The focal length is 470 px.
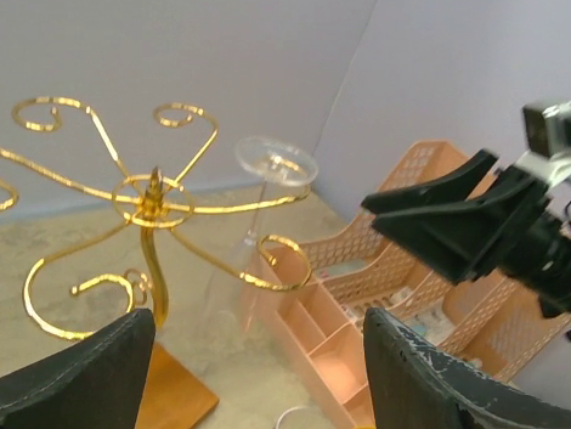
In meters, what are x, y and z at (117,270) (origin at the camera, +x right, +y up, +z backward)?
(-0.250, -0.083, -0.696)

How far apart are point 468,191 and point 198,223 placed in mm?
544

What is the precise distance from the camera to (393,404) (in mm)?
108

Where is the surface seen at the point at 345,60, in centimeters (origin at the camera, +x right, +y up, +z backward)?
(12.4, 31.6, -98.8)

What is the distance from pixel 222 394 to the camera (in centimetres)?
58.9

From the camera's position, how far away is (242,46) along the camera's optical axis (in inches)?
31.83

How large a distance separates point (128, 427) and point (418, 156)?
72.3 centimetres

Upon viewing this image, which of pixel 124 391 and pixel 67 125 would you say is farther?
pixel 67 125

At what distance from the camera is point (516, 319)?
0.70 metres

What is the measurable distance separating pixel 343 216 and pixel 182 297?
48.7 centimetres

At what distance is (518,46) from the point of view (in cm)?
75.8

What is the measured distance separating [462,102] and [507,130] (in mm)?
95

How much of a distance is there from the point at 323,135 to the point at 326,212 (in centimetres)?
18.8

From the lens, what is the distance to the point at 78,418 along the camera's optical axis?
0.293 ft

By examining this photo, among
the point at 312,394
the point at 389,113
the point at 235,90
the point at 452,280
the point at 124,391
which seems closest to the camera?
the point at 124,391

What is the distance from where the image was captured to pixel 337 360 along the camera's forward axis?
0.66 m

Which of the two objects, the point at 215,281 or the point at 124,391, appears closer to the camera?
the point at 124,391

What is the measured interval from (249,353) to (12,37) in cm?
50.8

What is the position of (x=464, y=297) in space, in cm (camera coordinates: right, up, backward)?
(28.8, -13.3, -75.2)

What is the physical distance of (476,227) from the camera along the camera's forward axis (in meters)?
0.35

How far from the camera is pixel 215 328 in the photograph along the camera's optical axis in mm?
671

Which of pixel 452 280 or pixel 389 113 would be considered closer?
pixel 452 280

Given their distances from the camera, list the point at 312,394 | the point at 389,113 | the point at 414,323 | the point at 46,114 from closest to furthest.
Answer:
the point at 312,394
the point at 46,114
the point at 414,323
the point at 389,113
